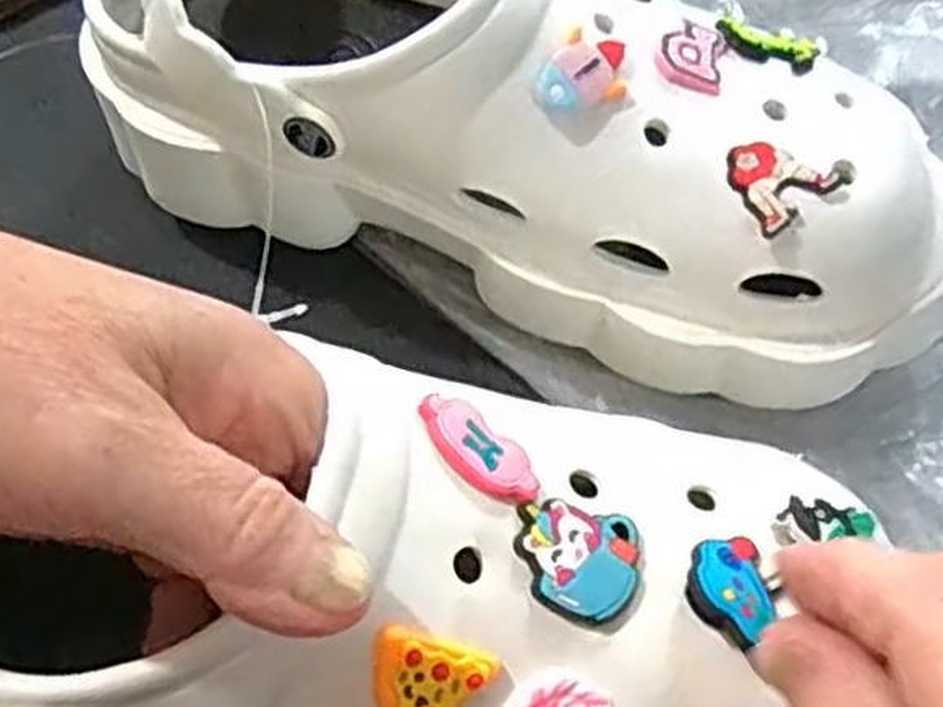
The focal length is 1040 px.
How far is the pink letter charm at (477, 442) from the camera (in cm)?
21.6
